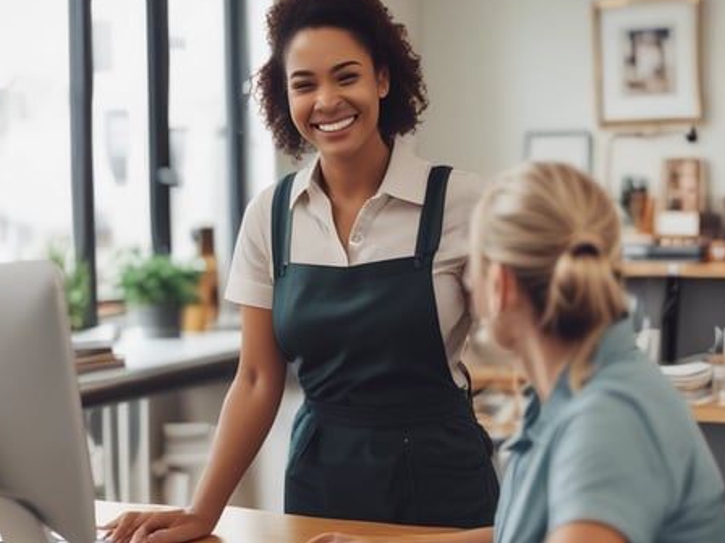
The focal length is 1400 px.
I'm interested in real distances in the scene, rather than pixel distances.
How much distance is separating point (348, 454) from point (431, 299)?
291mm

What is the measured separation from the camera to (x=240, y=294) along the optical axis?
240 cm

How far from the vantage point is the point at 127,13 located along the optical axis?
15.3 feet

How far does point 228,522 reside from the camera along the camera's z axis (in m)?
2.22

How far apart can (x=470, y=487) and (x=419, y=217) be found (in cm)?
46

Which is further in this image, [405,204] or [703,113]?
[703,113]

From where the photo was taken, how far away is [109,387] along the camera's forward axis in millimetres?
3781

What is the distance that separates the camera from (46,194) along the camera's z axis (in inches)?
168

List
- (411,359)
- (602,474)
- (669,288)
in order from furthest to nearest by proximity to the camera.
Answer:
(669,288) → (411,359) → (602,474)

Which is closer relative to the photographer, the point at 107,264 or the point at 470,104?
the point at 107,264

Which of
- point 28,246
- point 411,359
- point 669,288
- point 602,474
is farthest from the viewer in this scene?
point 669,288

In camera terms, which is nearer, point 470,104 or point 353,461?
point 353,461

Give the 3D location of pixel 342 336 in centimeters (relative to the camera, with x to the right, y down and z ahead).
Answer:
(-3, 11, 232)

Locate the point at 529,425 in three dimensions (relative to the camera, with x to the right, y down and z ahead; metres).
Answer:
(0.19, 0.17, 1.58)

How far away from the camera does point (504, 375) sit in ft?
17.7

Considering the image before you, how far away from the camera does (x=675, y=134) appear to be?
227 inches

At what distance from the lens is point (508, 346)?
1.50 meters

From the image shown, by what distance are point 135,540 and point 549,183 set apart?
96cm

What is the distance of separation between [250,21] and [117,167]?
86 centimetres

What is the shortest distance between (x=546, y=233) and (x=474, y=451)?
1.00 m

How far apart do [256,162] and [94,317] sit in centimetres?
101

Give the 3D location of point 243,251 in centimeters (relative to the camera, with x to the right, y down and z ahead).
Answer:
(-21, -4, 243)

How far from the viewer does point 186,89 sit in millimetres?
4954
